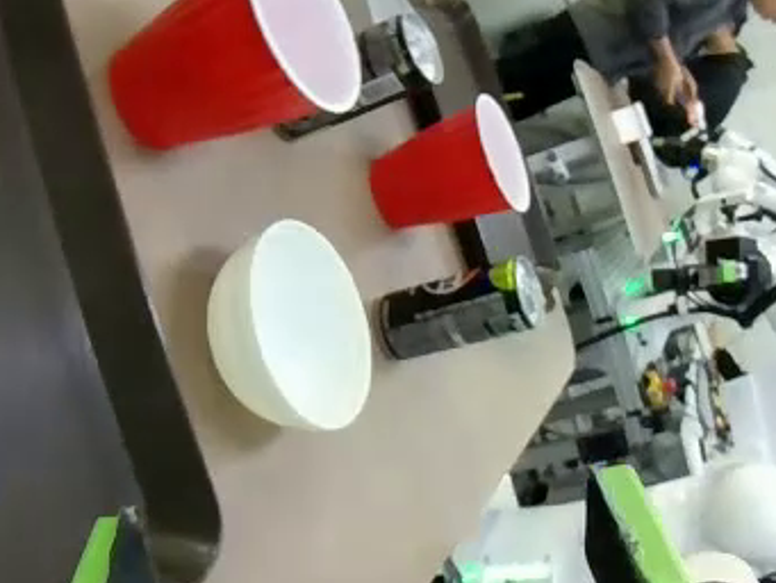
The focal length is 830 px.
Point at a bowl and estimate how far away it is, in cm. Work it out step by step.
Location: (285, 313)
Edge pixels: (289, 219), (289, 424)
Size in pixels = 424 - 219 = 205 px
Real size ≈ 10.7 cm
Depth = focal length · real size / size in pixels = 830 · 10.7 / 205 = 43.3 cm
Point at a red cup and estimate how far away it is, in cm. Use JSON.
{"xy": [256, 51], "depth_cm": 36.6}
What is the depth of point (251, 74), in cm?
37.4
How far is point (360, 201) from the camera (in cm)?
62.3
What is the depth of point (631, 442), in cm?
181.3
